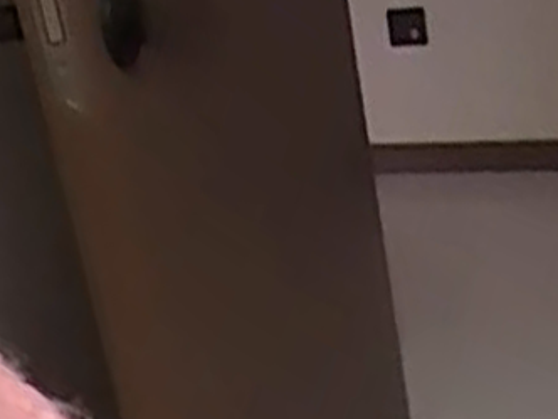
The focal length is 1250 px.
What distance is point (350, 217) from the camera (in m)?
1.588

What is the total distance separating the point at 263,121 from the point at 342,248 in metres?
0.191

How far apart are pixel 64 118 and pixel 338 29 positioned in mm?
806

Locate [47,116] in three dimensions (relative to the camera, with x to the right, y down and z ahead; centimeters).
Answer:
(-13.6, -5.5, 74.6)

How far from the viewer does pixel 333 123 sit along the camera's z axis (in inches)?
61.90

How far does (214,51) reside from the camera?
1545mm

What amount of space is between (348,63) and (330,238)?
8.81 inches

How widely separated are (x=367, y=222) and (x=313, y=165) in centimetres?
10.4

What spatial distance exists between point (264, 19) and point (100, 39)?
828 mm

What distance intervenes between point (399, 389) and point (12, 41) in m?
0.997

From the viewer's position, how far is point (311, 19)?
152.3 cm

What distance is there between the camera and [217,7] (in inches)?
60.00

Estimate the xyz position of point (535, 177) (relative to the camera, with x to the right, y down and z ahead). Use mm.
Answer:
(515, -64, 2499)

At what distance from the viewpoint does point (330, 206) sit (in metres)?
1.585

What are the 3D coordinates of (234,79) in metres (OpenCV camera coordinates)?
(-0.056, -0.163, 1.576)

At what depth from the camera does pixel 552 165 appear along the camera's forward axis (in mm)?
2453

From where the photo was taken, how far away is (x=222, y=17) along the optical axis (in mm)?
1546

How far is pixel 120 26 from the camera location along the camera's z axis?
2.501 ft
